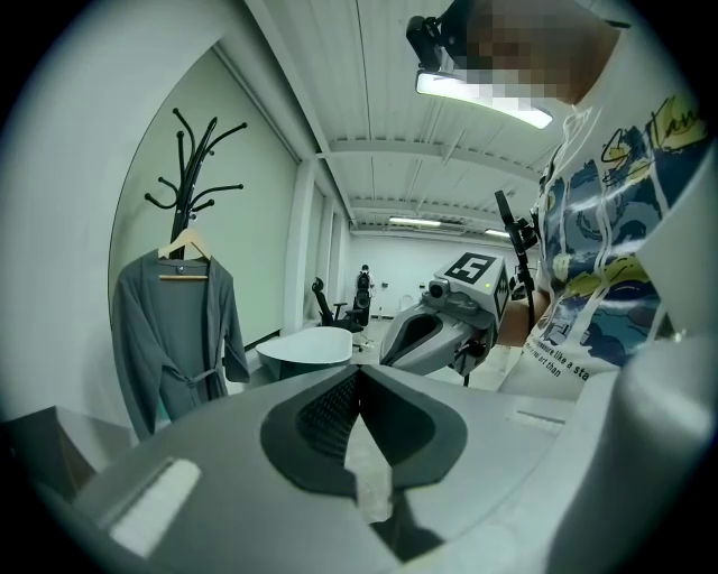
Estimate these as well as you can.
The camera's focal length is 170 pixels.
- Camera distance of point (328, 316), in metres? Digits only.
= 2.208
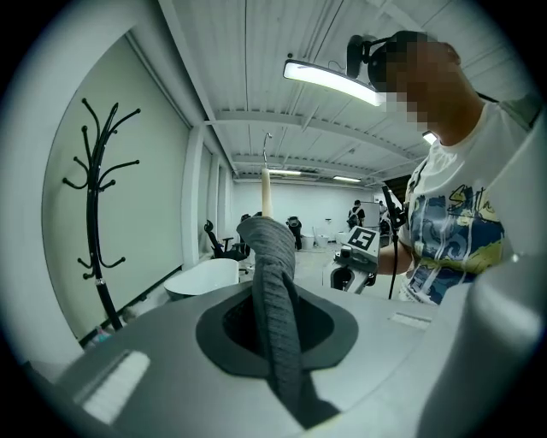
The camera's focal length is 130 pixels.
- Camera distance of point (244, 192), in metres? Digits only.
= 3.928
